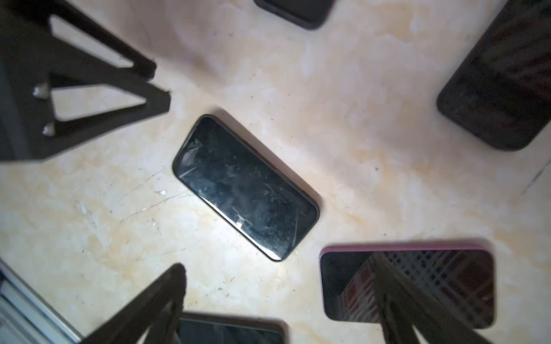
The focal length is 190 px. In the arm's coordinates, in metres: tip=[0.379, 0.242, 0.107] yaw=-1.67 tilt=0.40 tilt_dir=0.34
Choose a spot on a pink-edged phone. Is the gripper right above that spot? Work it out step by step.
Pink-edged phone: pixel (444, 273)
Going straight down, the gripper lands at: (294, 211)
Gap right in the picture ~ 0.133 m
Gap up in the picture ~ -0.045 m
Picture right, in the arm's axes = (cos(yaw), sin(yaw)) = (cos(-1.67), sin(-1.67)) = (-0.099, -0.995)
Picture up, in the arm's axes = (-sin(yaw), cos(yaw)) = (0.995, -0.099)
Move = gap right * picture right + gap up * picture up = 0.133 * (-0.099, -0.995) + (-0.045) * (0.995, -0.099) = (-0.058, -0.128) m
Target = tip + move = (0.379, 0.242) + (-0.058, -0.128) = (0.321, 0.114) m
Length of the move = sqrt((-0.058)**2 + (-0.128)**2) = 0.141 m
Lined up (within 0.02 m)? 0.141 >= 0.02, so no
